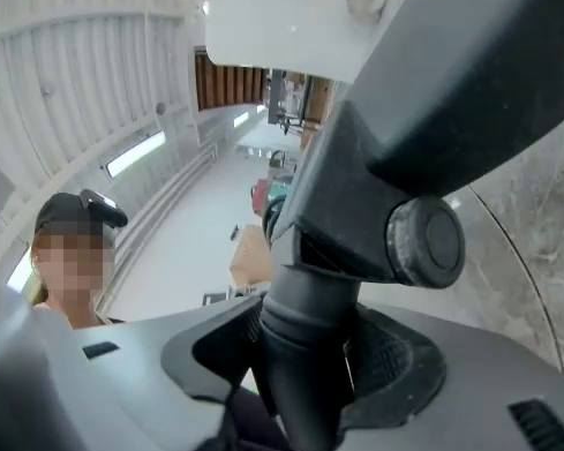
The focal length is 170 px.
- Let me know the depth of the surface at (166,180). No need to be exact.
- Around 11 feet
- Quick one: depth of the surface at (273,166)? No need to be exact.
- Around 14 feet
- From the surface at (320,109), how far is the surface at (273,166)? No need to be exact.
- Around 6 feet
